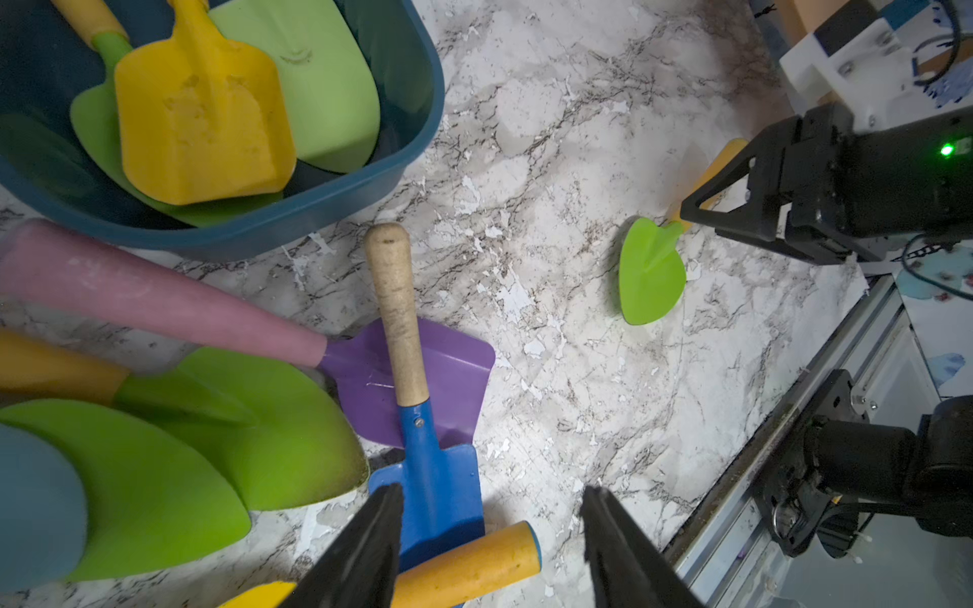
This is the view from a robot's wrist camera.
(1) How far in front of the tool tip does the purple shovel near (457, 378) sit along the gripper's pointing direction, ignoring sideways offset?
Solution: 11.0 centimeters
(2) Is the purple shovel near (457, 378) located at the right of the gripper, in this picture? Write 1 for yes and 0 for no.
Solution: 0
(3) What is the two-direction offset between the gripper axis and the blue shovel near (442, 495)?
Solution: left: 2.8 centimeters and down: 8.8 centimeters
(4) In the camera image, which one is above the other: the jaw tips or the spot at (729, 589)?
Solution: the jaw tips
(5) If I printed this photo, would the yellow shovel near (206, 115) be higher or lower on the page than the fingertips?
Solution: higher
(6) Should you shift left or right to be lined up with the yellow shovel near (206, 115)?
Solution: left
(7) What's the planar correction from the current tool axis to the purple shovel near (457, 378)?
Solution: left: 2.1 centimeters and down: 4.4 centimeters
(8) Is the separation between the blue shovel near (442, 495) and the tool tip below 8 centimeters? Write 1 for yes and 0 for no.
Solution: 0
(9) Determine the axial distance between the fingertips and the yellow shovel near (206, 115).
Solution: 13.5 centimeters
